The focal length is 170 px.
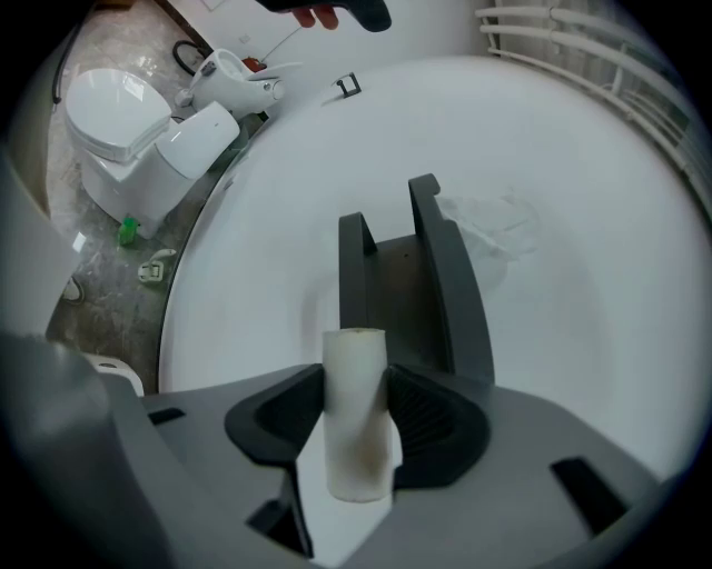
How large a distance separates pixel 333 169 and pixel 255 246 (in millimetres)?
238

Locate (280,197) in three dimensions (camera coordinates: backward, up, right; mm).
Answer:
(-365, 204, -185)

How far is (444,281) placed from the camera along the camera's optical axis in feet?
0.269

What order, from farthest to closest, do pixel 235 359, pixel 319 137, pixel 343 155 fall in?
pixel 319 137 → pixel 343 155 → pixel 235 359

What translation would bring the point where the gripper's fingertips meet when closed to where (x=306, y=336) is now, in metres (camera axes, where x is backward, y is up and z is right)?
(-0.100, -0.020, -0.058)

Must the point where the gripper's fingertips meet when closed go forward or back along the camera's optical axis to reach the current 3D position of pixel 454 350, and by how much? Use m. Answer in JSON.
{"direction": "back", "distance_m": 0.037}

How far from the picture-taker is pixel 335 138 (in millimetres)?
392

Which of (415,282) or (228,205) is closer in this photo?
(415,282)

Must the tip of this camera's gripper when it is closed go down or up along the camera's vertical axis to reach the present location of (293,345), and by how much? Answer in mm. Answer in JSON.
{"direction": "down", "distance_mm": 34}

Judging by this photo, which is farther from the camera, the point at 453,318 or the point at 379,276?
the point at 379,276

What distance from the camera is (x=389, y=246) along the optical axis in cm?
20.5

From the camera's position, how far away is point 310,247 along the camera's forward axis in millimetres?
259

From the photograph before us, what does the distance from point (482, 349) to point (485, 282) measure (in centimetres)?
11.3

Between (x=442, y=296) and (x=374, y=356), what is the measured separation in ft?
0.167

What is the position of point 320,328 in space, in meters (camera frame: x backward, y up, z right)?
(-0.203, -0.060, -0.045)

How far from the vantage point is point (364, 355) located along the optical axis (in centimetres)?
9.1

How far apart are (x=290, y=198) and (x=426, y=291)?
344 mm

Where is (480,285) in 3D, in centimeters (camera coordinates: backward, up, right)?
(-14.6, -0.5, 12.4)

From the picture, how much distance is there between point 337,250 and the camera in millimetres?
236

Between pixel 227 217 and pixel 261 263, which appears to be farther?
pixel 227 217

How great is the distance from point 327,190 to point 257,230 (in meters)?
0.192

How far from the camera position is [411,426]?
64 mm

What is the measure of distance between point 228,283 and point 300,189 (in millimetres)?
270

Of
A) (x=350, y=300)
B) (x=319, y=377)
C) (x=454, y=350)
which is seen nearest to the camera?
(x=454, y=350)

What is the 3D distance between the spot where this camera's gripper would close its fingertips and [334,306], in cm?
10.7

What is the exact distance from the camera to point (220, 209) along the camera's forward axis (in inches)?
22.05

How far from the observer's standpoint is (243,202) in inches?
18.32
